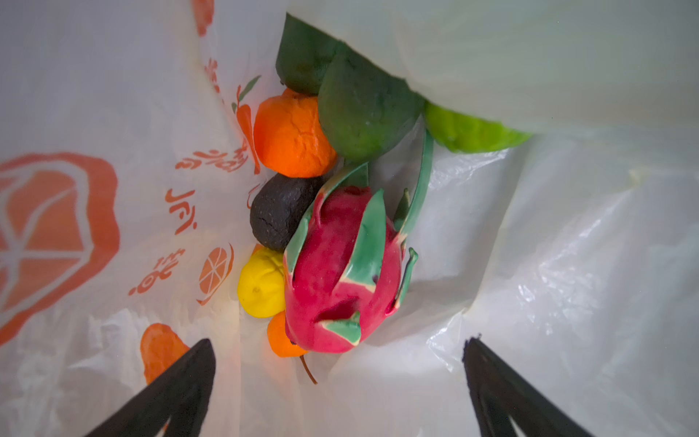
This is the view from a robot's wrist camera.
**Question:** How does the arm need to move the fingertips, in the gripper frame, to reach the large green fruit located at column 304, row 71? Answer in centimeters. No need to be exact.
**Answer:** 2 cm left / 9 cm up / 13 cm forward

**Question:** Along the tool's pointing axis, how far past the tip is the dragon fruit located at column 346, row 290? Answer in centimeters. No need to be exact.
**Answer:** Approximately 5 cm

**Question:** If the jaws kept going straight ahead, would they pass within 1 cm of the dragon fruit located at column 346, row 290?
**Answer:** No

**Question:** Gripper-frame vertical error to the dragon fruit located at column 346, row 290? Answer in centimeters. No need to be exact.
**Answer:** 2 cm down

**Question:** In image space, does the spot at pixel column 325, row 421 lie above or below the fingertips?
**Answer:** Below

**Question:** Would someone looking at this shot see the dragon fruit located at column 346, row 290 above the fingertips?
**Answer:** Yes

